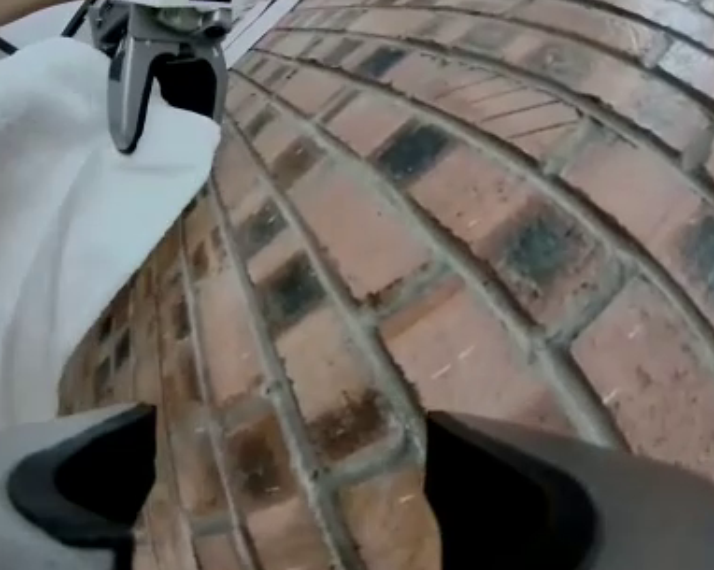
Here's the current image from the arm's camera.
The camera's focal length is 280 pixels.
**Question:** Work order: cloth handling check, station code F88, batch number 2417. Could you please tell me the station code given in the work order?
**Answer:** The station code is F88.

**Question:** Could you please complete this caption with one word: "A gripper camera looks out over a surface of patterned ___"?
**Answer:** Bricks

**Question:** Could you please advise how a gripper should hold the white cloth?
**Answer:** Pinch it gently, without tearing it

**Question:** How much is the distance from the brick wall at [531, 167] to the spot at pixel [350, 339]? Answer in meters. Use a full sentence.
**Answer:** Measured in 3D, the distance from the brick wall at [531, 167] to the spot at pixel [350, 339] is 0.130 m.

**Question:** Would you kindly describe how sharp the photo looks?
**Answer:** Somewhat soft and slightly blurry

